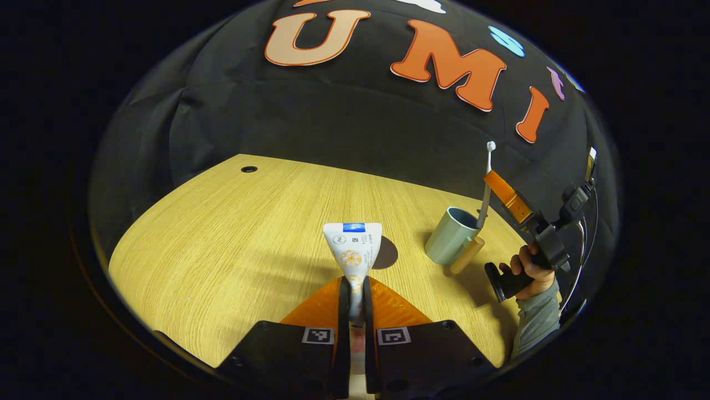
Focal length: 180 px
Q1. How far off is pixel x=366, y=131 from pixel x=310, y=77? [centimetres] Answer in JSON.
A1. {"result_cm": 29.1}

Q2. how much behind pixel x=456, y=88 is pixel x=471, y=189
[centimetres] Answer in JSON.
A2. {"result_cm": 28.3}

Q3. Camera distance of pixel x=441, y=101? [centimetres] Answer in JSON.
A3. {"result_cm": 45.5}

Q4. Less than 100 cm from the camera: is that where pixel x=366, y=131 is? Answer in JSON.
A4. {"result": true}

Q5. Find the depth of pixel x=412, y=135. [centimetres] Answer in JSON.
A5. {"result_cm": 55.2}

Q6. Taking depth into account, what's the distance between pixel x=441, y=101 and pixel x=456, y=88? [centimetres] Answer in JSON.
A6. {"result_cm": 8.9}

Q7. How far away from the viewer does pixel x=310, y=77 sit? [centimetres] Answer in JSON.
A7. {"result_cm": 41.5}

